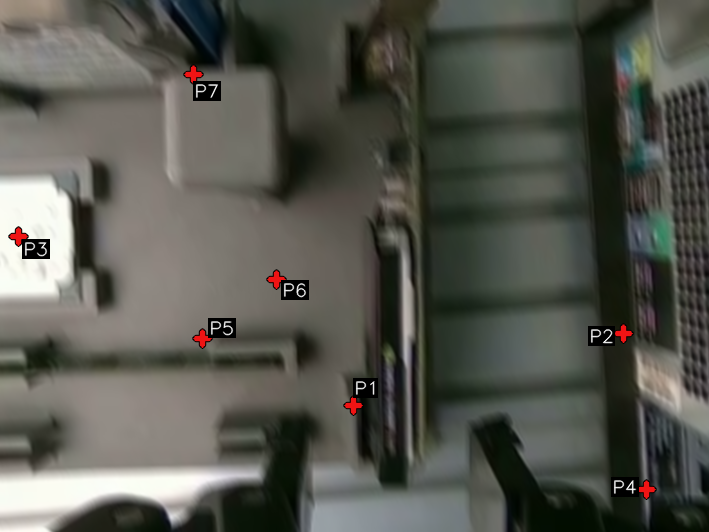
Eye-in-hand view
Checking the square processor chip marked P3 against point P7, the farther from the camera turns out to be the square processor chip marked P3.
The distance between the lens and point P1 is 11.3 inches.
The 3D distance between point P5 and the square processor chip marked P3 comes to 3.5 inches.
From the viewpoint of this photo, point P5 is 12.4 inches away.
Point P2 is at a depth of 12.1 inches.
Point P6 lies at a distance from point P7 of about 6.0 inches.
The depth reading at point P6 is 12.4 inches.
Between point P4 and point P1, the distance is 5.4 inches.
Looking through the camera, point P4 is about 12.3 inches away.
